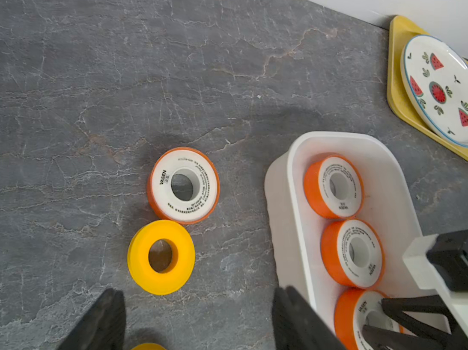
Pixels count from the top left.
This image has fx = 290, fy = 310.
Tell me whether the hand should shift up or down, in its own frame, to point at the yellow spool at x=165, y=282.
Move down.
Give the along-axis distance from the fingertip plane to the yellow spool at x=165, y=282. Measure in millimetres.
The yellow spool at x=165, y=282: 105mm.
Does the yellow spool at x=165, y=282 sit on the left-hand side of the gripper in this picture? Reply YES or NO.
YES.
